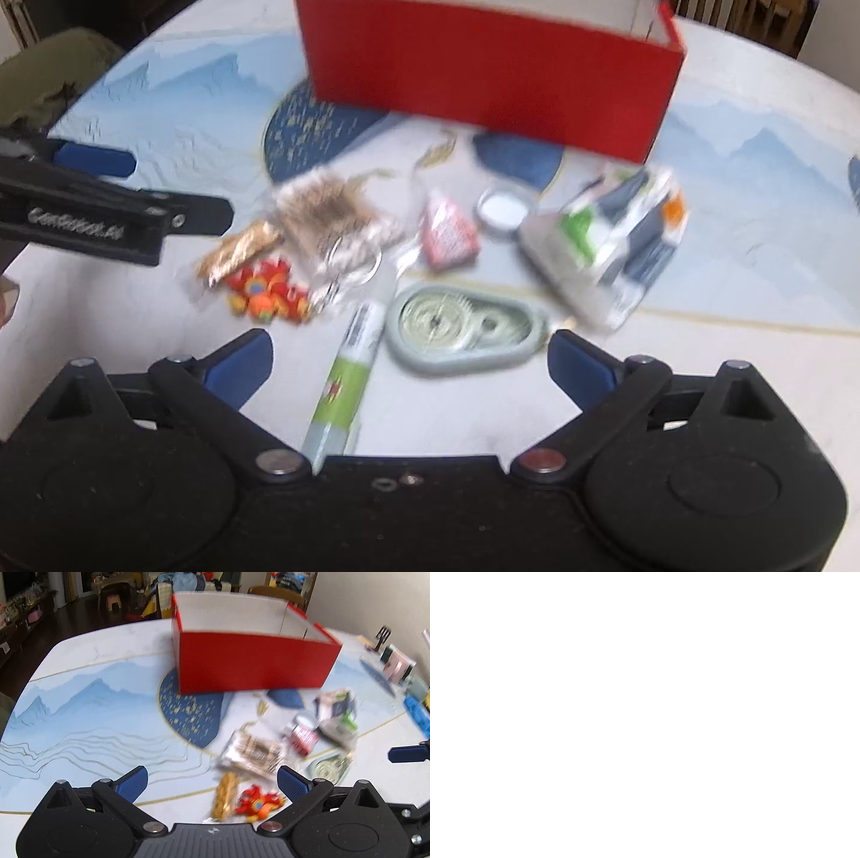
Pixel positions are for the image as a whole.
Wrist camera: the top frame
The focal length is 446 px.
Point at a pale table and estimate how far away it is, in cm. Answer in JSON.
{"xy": [781, 240], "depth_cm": 26.5}
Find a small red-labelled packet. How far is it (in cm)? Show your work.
Position in the image: (448, 234)
Opposite edges: (421, 234), (473, 223)
Size in pixels = sqrt((473 - 421)**2 + (234 - 223)**2) = 53 px
True size ~ 3.1 cm
Distance = focal length * true size / size in pixels = 446 * 3.1 / 53 = 26.1 cm
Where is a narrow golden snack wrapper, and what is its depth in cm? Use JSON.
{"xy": [236, 254], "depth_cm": 25.8}
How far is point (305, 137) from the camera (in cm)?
34.5
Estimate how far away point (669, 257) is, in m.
0.251
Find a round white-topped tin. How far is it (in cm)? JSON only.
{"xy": [502, 207], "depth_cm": 29.1}
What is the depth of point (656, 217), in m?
0.236
